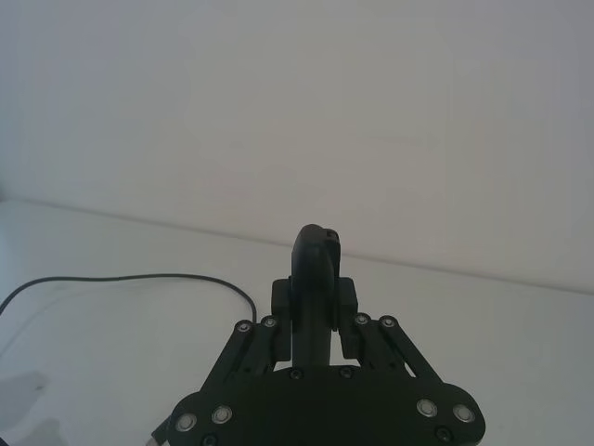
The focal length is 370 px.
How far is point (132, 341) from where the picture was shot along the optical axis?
1.195 ft

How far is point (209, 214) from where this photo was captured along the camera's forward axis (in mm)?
595

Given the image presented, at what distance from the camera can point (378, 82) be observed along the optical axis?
41.6 cm

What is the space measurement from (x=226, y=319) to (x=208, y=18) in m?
0.364

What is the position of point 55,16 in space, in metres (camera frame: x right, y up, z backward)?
(-0.348, 0.295, -0.516)

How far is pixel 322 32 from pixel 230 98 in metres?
0.148

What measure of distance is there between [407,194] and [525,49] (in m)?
0.194

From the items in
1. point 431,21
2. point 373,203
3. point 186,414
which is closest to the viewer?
point 186,414

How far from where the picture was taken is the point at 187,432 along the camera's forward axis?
93mm

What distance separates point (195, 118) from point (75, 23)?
0.214 m

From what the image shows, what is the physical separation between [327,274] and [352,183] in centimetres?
34.4

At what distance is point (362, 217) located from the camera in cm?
50.4

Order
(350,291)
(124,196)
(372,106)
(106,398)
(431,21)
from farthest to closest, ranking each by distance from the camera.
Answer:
(124,196), (372,106), (431,21), (106,398), (350,291)

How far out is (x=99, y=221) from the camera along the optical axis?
24.39 inches

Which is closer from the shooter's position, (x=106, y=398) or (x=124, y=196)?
(x=106, y=398)

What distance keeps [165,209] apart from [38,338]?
0.291 meters

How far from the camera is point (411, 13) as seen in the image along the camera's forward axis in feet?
1.242

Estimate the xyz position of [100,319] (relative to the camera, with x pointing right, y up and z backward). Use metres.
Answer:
(-0.217, -0.105, -0.397)

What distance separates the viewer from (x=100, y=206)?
66.9cm

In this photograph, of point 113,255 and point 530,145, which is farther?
point 113,255

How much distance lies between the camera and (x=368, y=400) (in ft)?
0.340

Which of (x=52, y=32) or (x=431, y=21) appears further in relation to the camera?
(x=52, y=32)

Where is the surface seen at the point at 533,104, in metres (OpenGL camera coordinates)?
(0.243, 0.123, -0.375)
